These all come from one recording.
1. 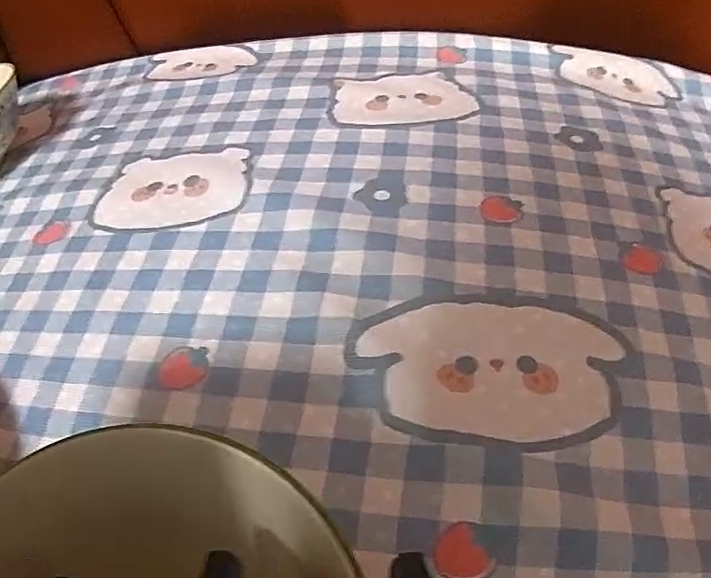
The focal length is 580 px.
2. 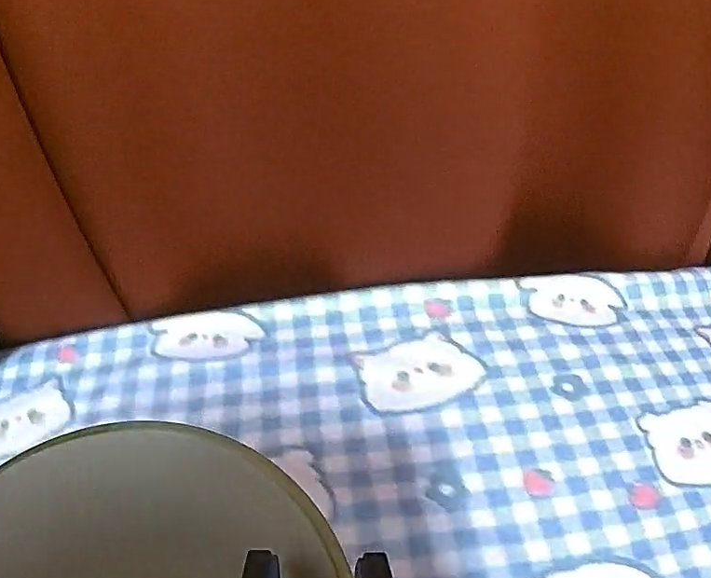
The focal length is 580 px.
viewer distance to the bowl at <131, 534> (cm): 12.1
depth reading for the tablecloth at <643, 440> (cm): 38.3
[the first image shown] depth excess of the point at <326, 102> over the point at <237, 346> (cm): 13.8
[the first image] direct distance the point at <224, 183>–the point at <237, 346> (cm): 12.4
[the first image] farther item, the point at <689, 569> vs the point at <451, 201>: point at <451, 201>
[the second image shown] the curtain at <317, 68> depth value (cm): 39.8
